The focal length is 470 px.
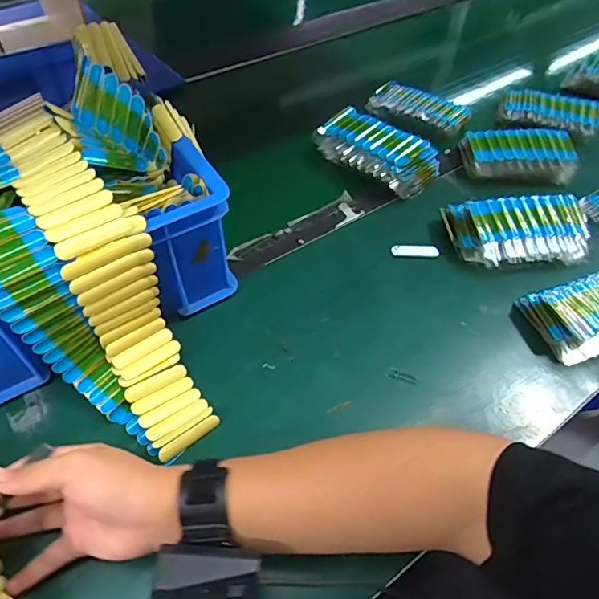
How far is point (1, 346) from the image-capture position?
42.3cm

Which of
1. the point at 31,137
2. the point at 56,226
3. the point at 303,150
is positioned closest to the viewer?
the point at 56,226

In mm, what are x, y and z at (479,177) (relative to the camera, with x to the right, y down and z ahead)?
(264, -178, 688)

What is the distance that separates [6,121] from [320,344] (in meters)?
0.39

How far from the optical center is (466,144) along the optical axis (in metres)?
0.71

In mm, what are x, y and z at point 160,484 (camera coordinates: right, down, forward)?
(-103, 138, 349)

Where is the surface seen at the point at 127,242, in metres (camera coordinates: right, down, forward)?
(-0.148, -0.049, 0.409)

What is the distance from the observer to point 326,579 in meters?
0.36

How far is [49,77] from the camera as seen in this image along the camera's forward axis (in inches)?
24.94

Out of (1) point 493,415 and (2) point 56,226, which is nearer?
(2) point 56,226

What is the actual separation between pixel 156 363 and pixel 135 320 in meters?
0.05

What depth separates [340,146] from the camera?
691mm

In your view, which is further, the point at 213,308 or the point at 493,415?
the point at 213,308

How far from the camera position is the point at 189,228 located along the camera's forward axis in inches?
17.92

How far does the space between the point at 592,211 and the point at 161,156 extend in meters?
0.62

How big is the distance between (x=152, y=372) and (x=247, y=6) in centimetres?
145.3

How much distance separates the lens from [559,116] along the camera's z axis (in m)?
0.80

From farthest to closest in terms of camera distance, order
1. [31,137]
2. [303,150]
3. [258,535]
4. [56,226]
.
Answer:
[303,150], [31,137], [56,226], [258,535]

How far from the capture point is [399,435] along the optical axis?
0.37m

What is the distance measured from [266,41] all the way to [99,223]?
4.473ft

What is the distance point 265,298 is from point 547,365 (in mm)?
328

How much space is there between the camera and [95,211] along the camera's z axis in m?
0.40

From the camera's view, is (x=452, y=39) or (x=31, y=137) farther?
(x=452, y=39)
